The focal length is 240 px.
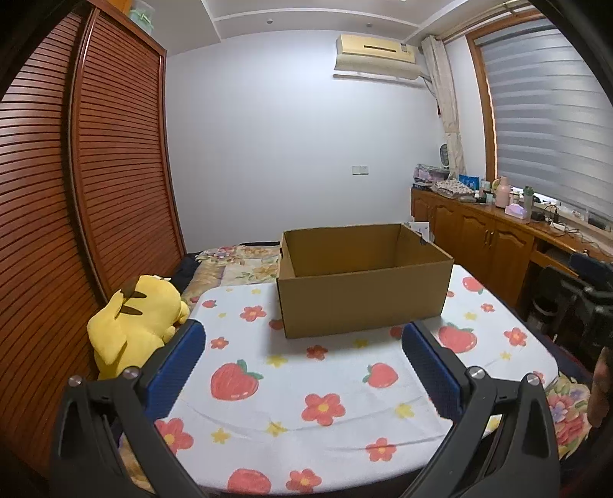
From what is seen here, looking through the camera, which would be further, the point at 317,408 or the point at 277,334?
the point at 277,334

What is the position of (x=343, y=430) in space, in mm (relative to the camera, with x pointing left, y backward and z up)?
(-48, -223, -213)

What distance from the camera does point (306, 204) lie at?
225.4cm

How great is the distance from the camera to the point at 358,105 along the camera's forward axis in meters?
1.920

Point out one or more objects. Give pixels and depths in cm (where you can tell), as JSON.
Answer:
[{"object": "slatted wooden wardrobe", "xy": [96, 172]}, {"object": "window blind", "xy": [548, 114]}, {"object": "yellow plush toy", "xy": [133, 326], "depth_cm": 53.4}, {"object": "open cardboard box", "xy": [364, 298], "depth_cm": 36.3}, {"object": "air conditioner", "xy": [376, 56]}]

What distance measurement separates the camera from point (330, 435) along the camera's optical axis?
21.8 centimetres

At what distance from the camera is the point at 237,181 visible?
6.863ft

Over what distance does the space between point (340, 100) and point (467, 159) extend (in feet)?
4.441

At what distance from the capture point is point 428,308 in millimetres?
389

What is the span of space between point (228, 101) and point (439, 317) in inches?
90.52

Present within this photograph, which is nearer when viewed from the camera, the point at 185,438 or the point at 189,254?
the point at 185,438

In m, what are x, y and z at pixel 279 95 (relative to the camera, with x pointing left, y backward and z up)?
(0.229, -1.822, 1.473)

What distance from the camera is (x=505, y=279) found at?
1.128 metres

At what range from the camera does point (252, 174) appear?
208.4 centimetres

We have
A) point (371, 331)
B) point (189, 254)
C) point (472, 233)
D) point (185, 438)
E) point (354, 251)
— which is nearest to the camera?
point (185, 438)

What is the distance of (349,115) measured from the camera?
76.90 inches

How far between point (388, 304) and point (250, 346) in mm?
245

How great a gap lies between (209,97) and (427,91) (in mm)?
2287
